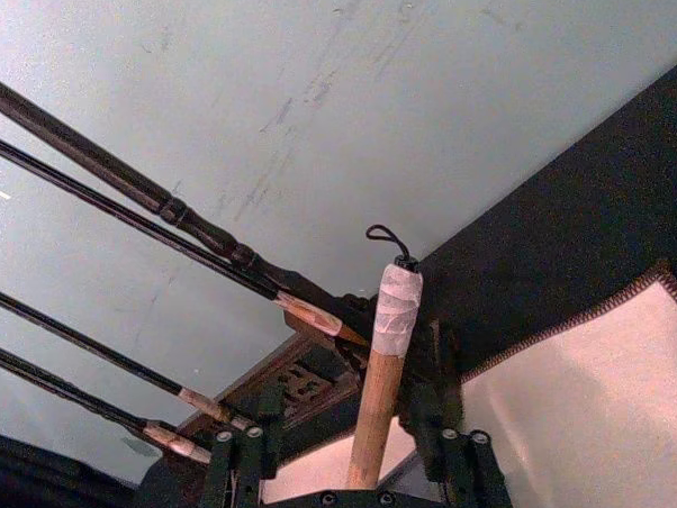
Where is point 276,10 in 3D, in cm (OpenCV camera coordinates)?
(-4.2, -16.4, 29.8)

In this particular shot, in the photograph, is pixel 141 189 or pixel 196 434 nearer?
pixel 141 189

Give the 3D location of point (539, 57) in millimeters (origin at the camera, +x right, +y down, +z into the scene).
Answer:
(133, -130, 297)

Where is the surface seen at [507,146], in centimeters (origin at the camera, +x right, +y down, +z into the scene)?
(12.8, -8.1, 33.8)

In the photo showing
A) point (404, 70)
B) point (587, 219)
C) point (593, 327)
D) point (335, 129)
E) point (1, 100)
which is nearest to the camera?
point (1, 100)

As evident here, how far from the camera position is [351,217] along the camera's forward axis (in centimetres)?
40.2

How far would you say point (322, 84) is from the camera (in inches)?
12.90

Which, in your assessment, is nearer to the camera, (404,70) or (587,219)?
(587,219)

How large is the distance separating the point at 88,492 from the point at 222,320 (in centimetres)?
67.1

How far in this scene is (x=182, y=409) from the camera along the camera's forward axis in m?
0.69

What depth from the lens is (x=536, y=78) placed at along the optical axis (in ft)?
1.00

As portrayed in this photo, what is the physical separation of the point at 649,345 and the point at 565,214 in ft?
0.37

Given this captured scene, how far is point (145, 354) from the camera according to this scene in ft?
1.97

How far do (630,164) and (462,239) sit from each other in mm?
135

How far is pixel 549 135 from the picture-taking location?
1.075ft

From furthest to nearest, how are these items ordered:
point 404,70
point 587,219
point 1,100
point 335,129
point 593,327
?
point 335,129, point 404,70, point 587,219, point 593,327, point 1,100

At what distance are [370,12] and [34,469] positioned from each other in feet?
3.42

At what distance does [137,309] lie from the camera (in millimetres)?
539

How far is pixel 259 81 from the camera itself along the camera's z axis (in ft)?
1.09

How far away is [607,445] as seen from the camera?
191 mm

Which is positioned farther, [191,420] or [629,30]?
[191,420]

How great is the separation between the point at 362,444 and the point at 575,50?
279 mm

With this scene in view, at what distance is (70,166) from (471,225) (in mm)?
369
